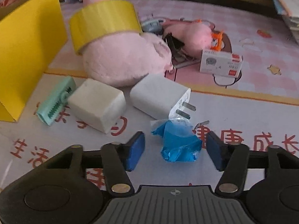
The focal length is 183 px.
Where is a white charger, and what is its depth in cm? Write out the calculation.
Pixel: (160, 98)
Opposite edges: (129, 95), (189, 98)
Span in pixels = √((189 - 129)² + (98 - 95)²) = 60 px
Actual span ≈ 6.5 cm
Depth = focal length · actual span / span in pixels = 183 · 6.5 / 60 = 19.8 cm
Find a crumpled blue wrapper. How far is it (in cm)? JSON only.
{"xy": [180, 143], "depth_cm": 12.6}
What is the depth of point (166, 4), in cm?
45.3
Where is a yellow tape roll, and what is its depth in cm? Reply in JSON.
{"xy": [105, 21], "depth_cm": 17.6}
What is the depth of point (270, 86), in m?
0.240
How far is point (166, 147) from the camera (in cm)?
12.6
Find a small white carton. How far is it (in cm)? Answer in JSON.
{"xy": [221, 62], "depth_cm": 23.4}
